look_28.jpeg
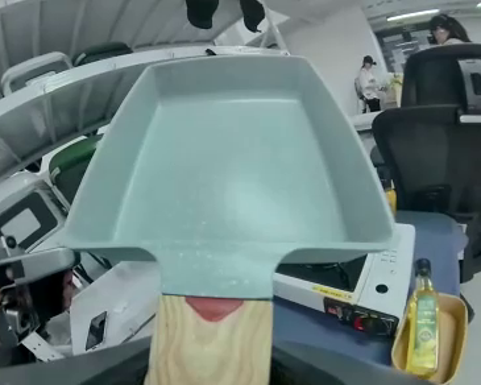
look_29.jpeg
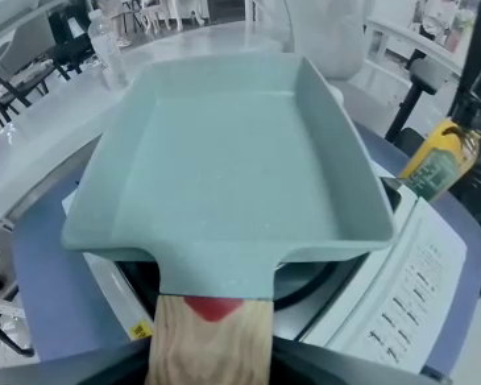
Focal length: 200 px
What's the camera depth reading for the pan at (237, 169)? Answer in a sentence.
The camera depth at the pan at (237, 169) is 15.0 centimetres.
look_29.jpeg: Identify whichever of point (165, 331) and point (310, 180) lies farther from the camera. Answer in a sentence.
Comparing point (165, 331) with point (310, 180), the object at greater depth is point (310, 180).
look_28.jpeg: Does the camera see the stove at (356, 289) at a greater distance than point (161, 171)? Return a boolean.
true
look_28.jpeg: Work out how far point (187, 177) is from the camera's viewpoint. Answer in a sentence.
Point (187, 177) is at a depth of 14.1 centimetres.
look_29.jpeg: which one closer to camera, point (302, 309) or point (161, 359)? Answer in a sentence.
Of point (161, 359) and point (302, 309), the one nearer the lens is point (161, 359).
